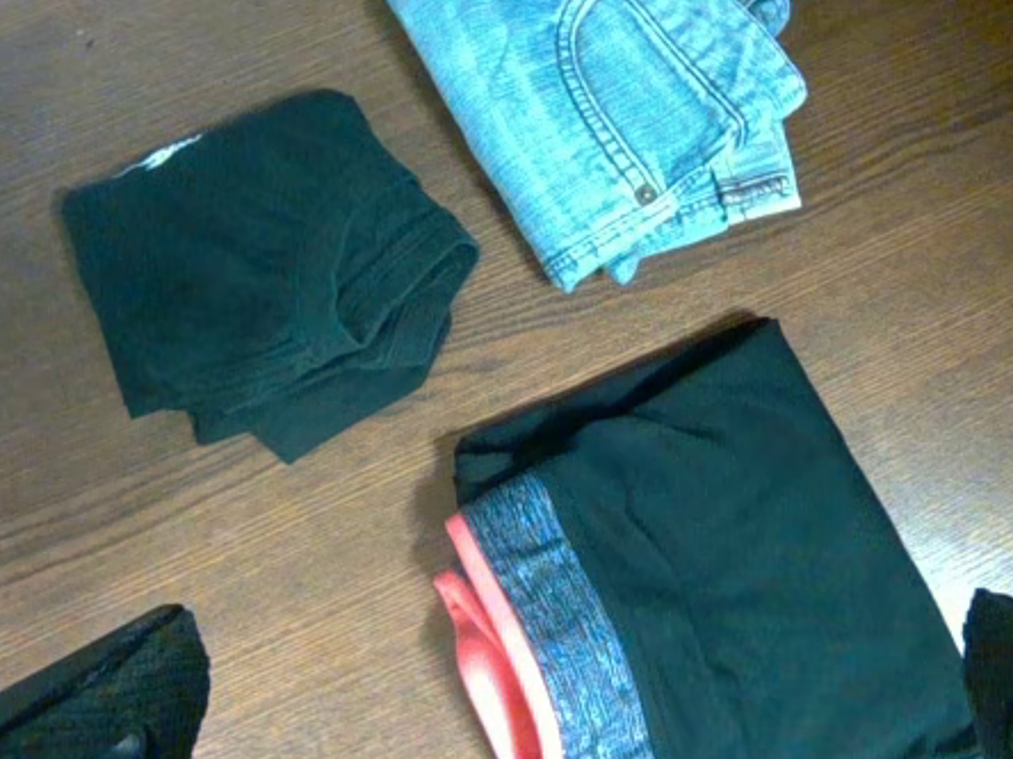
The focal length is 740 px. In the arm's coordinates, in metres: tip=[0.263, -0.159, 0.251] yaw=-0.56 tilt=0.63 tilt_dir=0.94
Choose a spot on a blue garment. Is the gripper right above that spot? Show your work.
Blue garment: at (619, 80)
Where the gripper would land: (529, 561)
Offset right in the image: about 0.040 m
Offset up in the image: about 0.221 m
Image right, in the arm's axes = (cos(yaw), sin(yaw)) = (cos(-0.56), sin(-0.56)) = (0.847, -0.531)
Image up, in the arm's axes = (-sin(yaw), cos(yaw)) = (0.531, 0.847)
Move = offset right * image right + offset up * image up = 0.040 * (0.847, -0.531) + 0.221 * (0.531, 0.847) = (0.151, 0.166) m
Goal = tip + move = (0.263, -0.159) + (0.151, 0.166) = (0.414, 0.007) m
Length of the move = sqrt(0.151^2 + 0.166^2) = 0.224 m
Lined up (within 0.02 m)? 0.224 >= 0.02, so no
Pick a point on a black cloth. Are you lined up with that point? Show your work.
Black cloth: at (726, 525)
Where the gripper would land: (529, 561)
Offset right in the image: about 0.090 m
Offset up in the image: about 0.015 m
Image right, in the arm's axes = (cos(yaw), sin(yaw)) = (cos(-0.56), sin(-0.56)) = (0.847, -0.531)
Image up, in the arm's axes = (-sin(yaw), cos(yaw)) = (0.531, 0.847)
Move = offset right * image right + offset up * image up = 0.090 * (0.847, -0.531) + 0.015 * (0.531, 0.847) = (0.084, -0.035) m
Goal = tip + move = (0.263, -0.159) + (0.084, -0.035) = (0.347, -0.194) m
Length of the move = sqrt(0.084^2 + (-0.035)^2) = 0.091 m
Lined up (within 0.02 m)? 0.091 >= 0.02, so no
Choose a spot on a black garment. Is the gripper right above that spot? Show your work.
Black garment: at (274, 256)
Where the gripper would land: (529, 561)
Offset right in the image: about -0.117 m
Offset up in the image: about 0.133 m
Image right, in the arm's axes = (cos(yaw), sin(yaw)) = (cos(-0.56), sin(-0.56)) = (0.847, -0.531)
Image up, in the arm's axes = (-sin(yaw), cos(yaw)) = (0.531, 0.847)
Move = offset right * image right + offset up * image up = -0.117 * (0.847, -0.531) + 0.133 * (0.531, 0.847) = (-0.028, 0.175) m
Goal = tip + move = (0.263, -0.159) + (-0.028, 0.175) = (0.235, 0.016) m
Length of the move = sqrt((-0.028)^2 + 0.175^2) = 0.177 m
Lined up (within 0.02 m)? 0.177 >= 0.02, so no
